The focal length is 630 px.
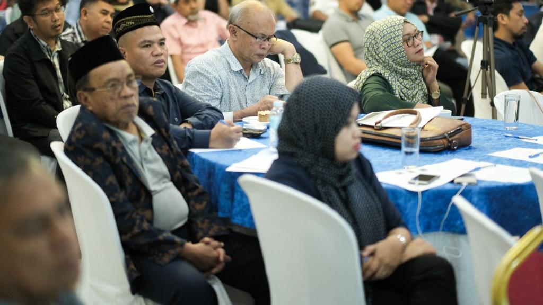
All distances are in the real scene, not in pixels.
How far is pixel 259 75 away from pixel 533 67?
278 centimetres

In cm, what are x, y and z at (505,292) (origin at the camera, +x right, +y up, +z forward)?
(52, -31, 139)

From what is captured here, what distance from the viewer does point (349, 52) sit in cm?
530

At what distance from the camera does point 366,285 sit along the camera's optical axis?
193 cm

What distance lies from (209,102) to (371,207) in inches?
66.2

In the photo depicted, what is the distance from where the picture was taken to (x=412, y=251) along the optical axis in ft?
6.63

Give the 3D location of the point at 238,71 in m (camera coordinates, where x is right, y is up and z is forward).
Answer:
(-0.19, 0.47, 3.64)

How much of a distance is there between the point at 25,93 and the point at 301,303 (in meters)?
2.79

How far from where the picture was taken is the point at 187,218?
236 cm

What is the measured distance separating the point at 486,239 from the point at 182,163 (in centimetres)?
122

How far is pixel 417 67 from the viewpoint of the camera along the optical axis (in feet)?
11.8

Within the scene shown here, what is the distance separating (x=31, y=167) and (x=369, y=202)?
1.27 meters

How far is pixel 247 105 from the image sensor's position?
3688 mm

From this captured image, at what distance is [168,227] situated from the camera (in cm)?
228

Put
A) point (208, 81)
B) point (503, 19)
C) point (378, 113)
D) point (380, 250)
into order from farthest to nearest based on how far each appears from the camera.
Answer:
1. point (503, 19)
2. point (208, 81)
3. point (378, 113)
4. point (380, 250)

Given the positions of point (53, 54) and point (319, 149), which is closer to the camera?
point (319, 149)

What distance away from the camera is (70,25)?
5.17 metres

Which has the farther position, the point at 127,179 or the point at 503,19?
the point at 503,19

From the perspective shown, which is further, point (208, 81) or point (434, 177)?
point (208, 81)

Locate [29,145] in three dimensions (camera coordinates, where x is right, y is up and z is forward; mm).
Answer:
(-1241, 34, 3219)

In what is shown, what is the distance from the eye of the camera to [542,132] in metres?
2.98

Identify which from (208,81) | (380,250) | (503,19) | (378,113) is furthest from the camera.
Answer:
(503,19)

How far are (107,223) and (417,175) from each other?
1075 millimetres
